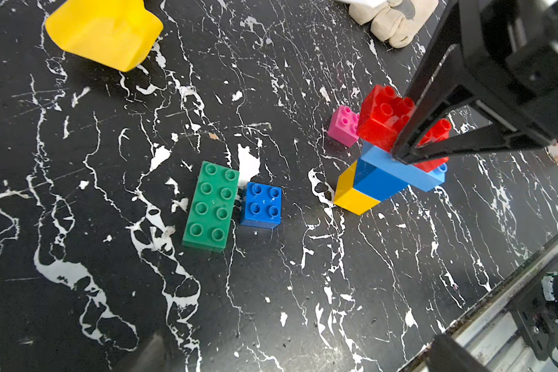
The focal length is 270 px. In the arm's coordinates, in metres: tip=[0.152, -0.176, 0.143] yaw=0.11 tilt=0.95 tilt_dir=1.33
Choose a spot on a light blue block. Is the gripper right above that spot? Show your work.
Light blue block: at (423, 180)
Going straight down, the gripper lands at: (222, 333)
Error right in the picture ≈ 0.119 m
Error up in the picture ≈ 0.100 m
Picture right, in the arm's axes = (cos(yaw), sin(yaw)) = (cos(0.11), sin(0.11)) = (0.994, 0.110)
Picture up, in the arm's axes = (-sin(yaw), cos(yaw)) = (-0.110, 0.994)
Move = error right · picture right + error up · picture up = 0.119 · (0.994, 0.110) + 0.100 · (-0.110, 0.994) = (0.107, 0.112) m
New position = tip + move = (0.152, -0.176) + (0.107, 0.112) = (0.259, -0.064) m
Length of the move = √(0.107² + 0.112²) = 0.155 m
Lined up (within 0.02 m)? 0.155 ≥ 0.02, so no
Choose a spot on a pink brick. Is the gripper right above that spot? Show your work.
Pink brick: at (342, 131)
Going straight down, the gripper lands at: (222, 333)
Error right in the picture ≈ 0.105 m
Error up in the picture ≈ 0.189 m
Picture right, in the arm's axes = (cos(yaw), sin(yaw)) = (cos(0.11), sin(0.11)) = (0.994, 0.110)
Picture up, in the arm's axes = (-sin(yaw), cos(yaw)) = (-0.110, 0.994)
Move = error right · picture right + error up · picture up = 0.105 · (0.994, 0.110) + 0.189 · (-0.110, 0.994) = (0.084, 0.199) m
New position = tip + move = (0.152, -0.176) + (0.084, 0.199) = (0.236, 0.023) m
Length of the move = √(0.084² + 0.199²) = 0.216 m
Lined up (within 0.02 m)? 0.216 ≥ 0.02, so no
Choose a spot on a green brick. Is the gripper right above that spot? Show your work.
Green brick: at (206, 232)
Going straight down, the gripper lands at: (222, 333)
Error right in the picture ≈ -0.023 m
Error up in the picture ≈ 0.065 m
Picture right, in the arm's axes = (cos(yaw), sin(yaw)) = (cos(0.11), sin(0.11)) = (0.994, 0.110)
Picture up, in the arm's axes = (-sin(yaw), cos(yaw)) = (-0.110, 0.994)
Move = error right · picture right + error up · picture up = -0.023 · (0.994, 0.110) + 0.065 · (-0.110, 0.994) = (-0.030, 0.062) m
New position = tip + move = (0.152, -0.176) + (-0.030, 0.062) = (0.122, -0.114) m
Length of the move = √((-0.030)² + 0.062²) = 0.069 m
Lined up (within 0.02 m)? 0.069 ≥ 0.02, so no
